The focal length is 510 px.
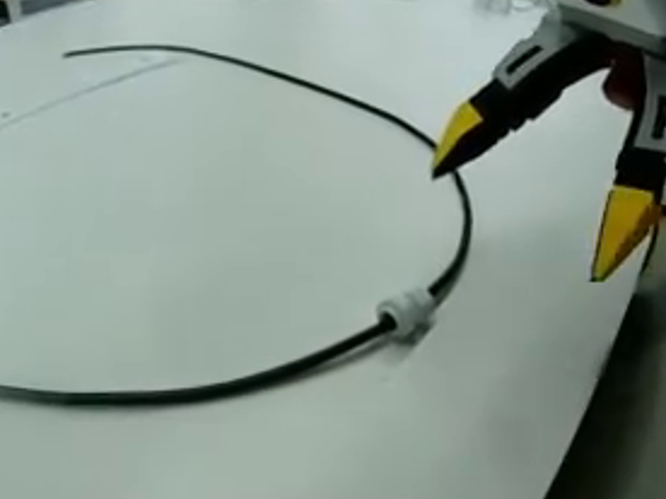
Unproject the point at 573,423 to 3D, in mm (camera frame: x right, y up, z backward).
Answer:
(128, -89, -239)

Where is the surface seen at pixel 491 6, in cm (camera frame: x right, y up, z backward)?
(43.7, 74.3, -135.1)

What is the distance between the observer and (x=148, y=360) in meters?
0.246

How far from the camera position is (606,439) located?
0.805 ft

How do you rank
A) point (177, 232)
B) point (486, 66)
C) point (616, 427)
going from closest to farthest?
point (616, 427) < point (177, 232) < point (486, 66)

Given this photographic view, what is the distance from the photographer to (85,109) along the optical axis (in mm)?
490

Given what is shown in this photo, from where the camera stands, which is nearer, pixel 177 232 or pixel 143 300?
pixel 143 300

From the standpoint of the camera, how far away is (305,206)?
0.368m

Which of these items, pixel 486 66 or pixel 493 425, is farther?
pixel 486 66

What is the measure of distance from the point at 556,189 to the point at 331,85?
280 millimetres

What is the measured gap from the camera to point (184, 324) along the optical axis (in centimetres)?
26.8

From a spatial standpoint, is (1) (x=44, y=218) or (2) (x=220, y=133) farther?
(2) (x=220, y=133)

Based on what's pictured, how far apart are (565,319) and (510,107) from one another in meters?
0.139

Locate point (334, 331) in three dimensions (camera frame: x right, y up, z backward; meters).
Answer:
(0.001, -0.044, -0.275)

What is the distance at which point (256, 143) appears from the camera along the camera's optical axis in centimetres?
44.1

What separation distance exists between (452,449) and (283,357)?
9.6cm

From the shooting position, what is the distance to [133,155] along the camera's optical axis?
0.412 m

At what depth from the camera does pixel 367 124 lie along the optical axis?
497 millimetres

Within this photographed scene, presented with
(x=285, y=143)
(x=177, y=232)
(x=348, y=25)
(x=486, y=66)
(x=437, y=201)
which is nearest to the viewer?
(x=177, y=232)

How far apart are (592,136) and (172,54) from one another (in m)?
0.560

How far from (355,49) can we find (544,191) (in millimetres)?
404

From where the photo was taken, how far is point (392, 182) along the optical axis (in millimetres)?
409

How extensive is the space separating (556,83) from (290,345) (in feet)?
0.705
